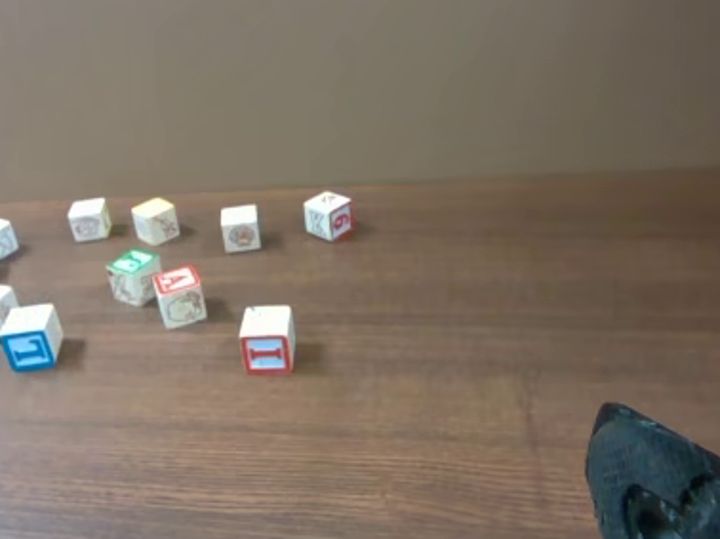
Sweeping your eyes across the image from right to left, which do you reach first, the green-faced cube at (134, 267) or the red-faced cube at (265, 334)? Answer: the red-faced cube
If this photo were mirrored left-to-right, would the green-faced cube at (134, 267) appear on the right or left of the red-faced cube at (265, 334)? Answer: right
Hooking the white cube at (88, 214) and towing it leftward across the picture would take it which way, away from the centre or toward the centre? Answer: away from the centre
To put the white cube at (88, 214) dead centre, is aiming the camera a bit more to the left the correct fix? Answer: yes
Suppose both were swapped for identical balls at the same spots. Which ball would appear larger, the white cube at (88, 214) or the red-faced cube at (265, 334)? Answer: the red-faced cube
